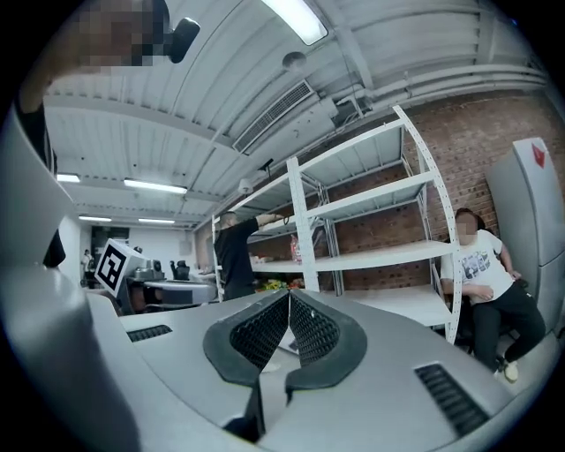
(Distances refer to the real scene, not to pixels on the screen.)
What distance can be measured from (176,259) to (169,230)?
1.363m

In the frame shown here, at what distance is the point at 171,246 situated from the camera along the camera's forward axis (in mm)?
4928

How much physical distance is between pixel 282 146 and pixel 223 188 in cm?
223.3

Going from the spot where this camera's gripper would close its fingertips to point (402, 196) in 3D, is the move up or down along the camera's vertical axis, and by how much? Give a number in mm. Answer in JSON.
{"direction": "up", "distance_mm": 295}

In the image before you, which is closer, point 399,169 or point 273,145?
point 399,169

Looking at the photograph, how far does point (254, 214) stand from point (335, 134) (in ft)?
5.668

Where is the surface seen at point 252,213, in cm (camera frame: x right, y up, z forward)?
(-54.9, 18.8, 219.1)

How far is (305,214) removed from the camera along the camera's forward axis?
3.489ft

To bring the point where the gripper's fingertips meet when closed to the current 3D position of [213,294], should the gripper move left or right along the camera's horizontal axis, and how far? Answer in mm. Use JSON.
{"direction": "left", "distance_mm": 92}

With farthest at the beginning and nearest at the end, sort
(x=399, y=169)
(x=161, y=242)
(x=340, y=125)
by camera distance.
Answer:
(x=161, y=242)
(x=340, y=125)
(x=399, y=169)

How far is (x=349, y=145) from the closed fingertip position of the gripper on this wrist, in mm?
1093

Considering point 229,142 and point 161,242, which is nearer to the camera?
point 229,142

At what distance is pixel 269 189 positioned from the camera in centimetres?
140.9

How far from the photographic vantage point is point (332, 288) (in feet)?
4.996

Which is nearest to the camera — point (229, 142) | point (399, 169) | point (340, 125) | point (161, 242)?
point (399, 169)

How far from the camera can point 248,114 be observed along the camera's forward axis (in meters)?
1.447

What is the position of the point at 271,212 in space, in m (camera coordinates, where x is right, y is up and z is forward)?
(-0.225, 0.204, 2.231)

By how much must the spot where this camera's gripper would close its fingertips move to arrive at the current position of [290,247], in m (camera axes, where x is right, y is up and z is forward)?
(0.086, -0.298, 1.883)

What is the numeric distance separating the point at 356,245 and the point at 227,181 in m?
3.040

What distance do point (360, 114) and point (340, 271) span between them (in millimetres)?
1842

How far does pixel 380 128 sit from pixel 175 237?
24.055 ft

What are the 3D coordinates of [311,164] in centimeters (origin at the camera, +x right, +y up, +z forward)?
(22.4, 50.9, 106.7)

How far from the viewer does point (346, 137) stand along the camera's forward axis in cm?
150.4

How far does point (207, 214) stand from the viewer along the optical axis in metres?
4.696

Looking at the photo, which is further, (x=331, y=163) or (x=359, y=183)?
(x=359, y=183)

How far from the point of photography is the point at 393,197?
36.07 inches

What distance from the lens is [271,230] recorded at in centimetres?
151.6
